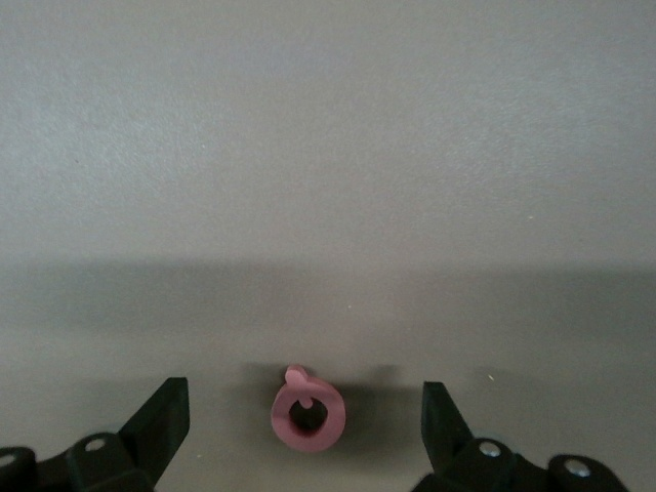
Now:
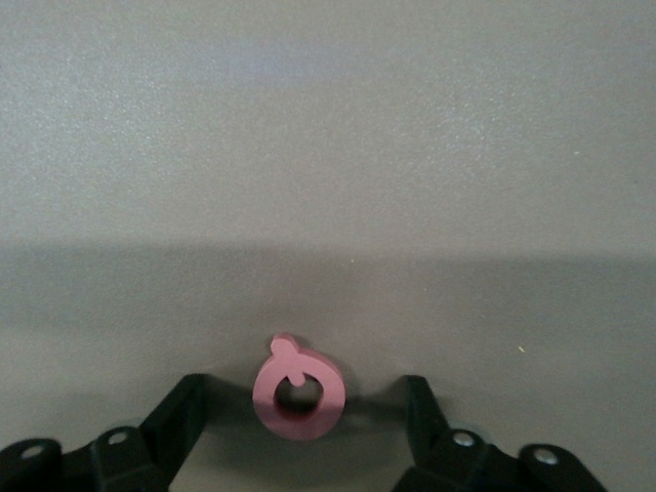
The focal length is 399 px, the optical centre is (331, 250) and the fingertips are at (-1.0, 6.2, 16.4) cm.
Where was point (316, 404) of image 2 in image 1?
[322, 423]
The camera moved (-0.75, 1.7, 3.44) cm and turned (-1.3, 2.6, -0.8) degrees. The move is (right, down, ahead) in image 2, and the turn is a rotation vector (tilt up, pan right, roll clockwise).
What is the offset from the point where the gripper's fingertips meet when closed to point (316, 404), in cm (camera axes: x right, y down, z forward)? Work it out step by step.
In image 1: (322, 423)
Lens distortion: small
Without the rotation = (322, 423) rotated by (1.3, -2.6, 0.8) degrees = (302, 412)
Disparity in x = 302 - 316 = -14 px
Pixels from centre = 302 - 331 = -29 px
Depth = (focal length * move right - pixels from centre * move ahead) / disparity = (399 * (-0.75) - (-29) * 3.44) / (-14) = (-299.25 - (-99.76)) / (-14) = -199.49 / (-14) = 14.2 cm
Right of the camera = (x - centre x) * depth / focal length = (316 - 331) * 14.2 / 399 = -0.5 cm
Down from the camera = (y - centre y) * depth / focal length = (404 - 250) * 14.2 / 399 = 5.5 cm
Offset = (right, down, depth) - fingertips = (-0.5, 5.5, 14.2) - (-1.0, 6.2, 16.4) = (0.5, -0.7, -2.2) cm
Between the fingers? yes
